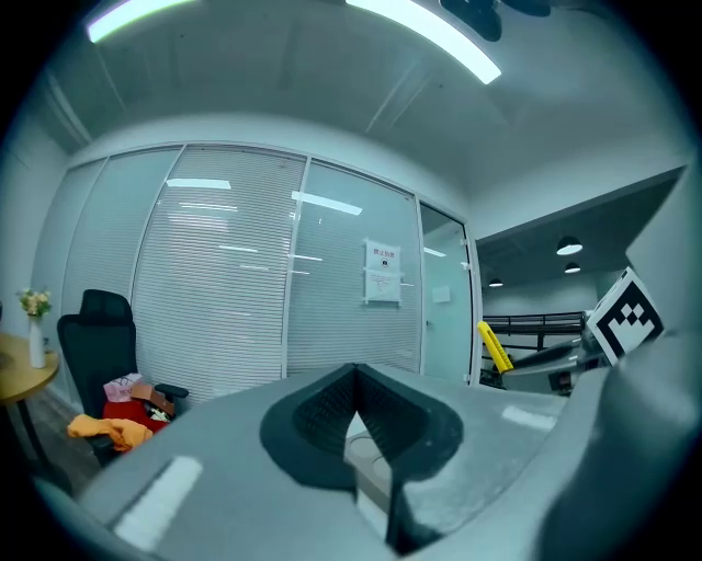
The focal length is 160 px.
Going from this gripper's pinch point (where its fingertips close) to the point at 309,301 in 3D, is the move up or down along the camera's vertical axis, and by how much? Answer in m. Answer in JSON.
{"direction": "down", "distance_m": 0.062}

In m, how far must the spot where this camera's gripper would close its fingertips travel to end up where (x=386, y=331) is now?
1.142

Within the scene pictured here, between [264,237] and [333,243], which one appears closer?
[264,237]

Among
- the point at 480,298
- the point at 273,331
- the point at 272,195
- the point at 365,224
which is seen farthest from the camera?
the point at 480,298

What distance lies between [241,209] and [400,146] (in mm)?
1823

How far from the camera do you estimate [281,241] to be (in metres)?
0.974

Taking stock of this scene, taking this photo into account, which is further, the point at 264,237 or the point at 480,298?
the point at 480,298

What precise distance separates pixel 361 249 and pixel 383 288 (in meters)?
0.332

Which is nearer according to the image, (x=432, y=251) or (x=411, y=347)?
(x=411, y=347)

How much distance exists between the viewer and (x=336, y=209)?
115.2cm

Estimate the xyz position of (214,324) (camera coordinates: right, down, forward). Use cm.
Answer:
(-78.3, 23.6, 76.2)

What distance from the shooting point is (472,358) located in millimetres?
1597

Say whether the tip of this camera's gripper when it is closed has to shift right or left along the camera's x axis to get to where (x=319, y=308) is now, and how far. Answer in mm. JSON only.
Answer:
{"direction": "left", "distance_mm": 218}

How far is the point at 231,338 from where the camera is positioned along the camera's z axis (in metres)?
0.792

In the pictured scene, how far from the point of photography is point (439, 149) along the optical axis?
1.832m

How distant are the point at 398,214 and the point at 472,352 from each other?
175.2cm

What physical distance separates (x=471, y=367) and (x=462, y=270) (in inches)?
46.88

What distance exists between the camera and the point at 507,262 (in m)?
3.985

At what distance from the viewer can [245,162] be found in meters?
0.925

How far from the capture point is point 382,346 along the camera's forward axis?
1155 mm

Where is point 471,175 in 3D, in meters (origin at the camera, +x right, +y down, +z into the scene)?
(1.741, -1.594, 1.891)

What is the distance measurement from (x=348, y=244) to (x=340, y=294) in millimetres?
354

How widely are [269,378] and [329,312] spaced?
546 millimetres

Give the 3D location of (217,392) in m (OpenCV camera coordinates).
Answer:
(-0.789, 0.640, 0.699)

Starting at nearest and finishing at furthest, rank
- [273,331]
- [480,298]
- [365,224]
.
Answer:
1. [273,331]
2. [365,224]
3. [480,298]

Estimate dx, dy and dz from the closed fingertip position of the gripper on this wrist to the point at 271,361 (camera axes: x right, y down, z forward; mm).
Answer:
(-484, 401, 749)

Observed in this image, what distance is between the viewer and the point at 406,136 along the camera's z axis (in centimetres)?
161.9
